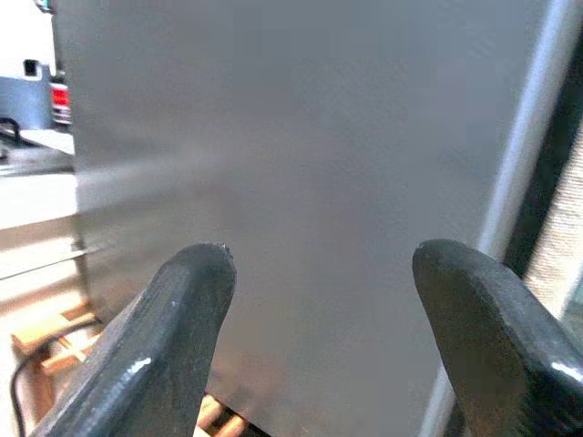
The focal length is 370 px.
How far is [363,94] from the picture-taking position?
21.0 centimetres

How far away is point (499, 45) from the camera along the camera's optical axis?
17.0 cm

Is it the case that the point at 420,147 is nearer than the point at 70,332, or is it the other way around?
the point at 420,147

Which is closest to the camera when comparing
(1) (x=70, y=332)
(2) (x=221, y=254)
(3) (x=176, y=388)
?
(3) (x=176, y=388)

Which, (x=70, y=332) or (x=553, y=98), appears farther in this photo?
(x=70, y=332)

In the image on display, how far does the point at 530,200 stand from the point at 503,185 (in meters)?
0.015

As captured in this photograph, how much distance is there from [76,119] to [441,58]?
1.196 feet

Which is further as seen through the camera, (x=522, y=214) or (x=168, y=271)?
(x=522, y=214)

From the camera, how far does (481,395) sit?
6.9cm

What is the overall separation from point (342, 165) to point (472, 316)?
168 mm

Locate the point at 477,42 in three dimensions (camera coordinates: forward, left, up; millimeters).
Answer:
(173, -88, 84)

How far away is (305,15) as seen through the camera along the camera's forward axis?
0.215 m

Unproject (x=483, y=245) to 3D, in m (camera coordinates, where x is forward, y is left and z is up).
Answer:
(0.201, -0.104, -0.014)

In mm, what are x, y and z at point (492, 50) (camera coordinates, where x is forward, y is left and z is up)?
(172, -94, 79)

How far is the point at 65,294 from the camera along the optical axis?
462mm

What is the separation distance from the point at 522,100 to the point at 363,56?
8.2cm

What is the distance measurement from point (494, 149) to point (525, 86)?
1.23 inches

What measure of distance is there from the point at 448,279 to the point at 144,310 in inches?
2.44

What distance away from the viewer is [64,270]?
0.453 m

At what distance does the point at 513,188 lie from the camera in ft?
0.611

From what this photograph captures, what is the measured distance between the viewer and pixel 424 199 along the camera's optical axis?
0.209 meters

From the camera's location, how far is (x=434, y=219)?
0.687 ft

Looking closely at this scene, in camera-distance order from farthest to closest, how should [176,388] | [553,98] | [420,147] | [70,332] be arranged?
[70,332], [420,147], [553,98], [176,388]
